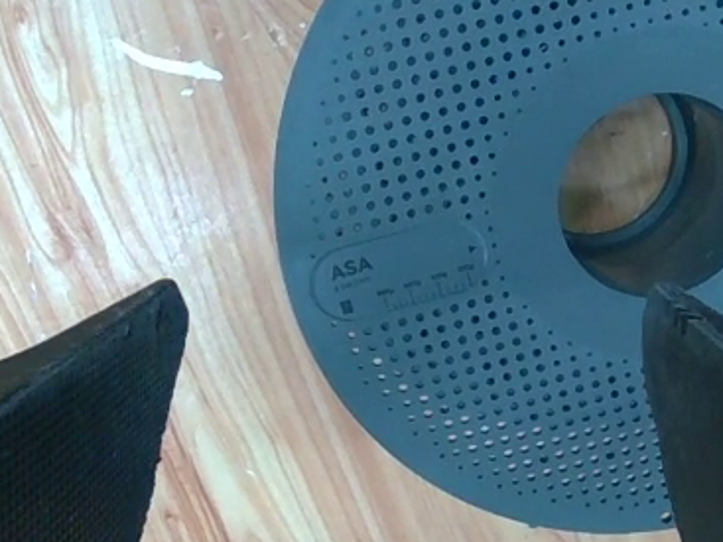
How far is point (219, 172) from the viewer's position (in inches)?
10.89

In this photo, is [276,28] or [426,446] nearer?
[426,446]

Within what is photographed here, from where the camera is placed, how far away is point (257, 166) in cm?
27.6

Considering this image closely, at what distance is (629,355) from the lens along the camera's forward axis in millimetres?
227

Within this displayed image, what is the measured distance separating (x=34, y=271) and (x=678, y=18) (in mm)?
212

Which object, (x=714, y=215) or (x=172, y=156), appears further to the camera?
(x=172, y=156)

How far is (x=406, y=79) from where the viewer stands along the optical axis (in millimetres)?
202

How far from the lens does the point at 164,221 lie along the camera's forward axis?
0.923 ft

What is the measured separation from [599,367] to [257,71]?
0.450 ft

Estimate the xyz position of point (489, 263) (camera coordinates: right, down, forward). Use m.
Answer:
(0.033, -0.002, 0.218)

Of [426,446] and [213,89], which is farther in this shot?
[213,89]

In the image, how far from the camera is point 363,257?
8.54 inches

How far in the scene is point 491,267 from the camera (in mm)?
218

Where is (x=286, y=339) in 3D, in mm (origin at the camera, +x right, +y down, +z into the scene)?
(-25, 23, 295)

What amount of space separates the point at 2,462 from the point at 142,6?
0.20 metres

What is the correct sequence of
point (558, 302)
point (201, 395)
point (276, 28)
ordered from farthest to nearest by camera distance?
1. point (201, 395)
2. point (276, 28)
3. point (558, 302)

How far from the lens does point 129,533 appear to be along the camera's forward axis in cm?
13.0

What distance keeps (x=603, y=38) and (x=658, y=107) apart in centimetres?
8.3

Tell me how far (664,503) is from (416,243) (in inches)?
4.26

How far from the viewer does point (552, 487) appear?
0.789 feet

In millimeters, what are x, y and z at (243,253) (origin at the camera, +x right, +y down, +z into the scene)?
(-38, -6, 285)

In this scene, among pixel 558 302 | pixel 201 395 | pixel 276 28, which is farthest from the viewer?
pixel 201 395

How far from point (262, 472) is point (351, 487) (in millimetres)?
32
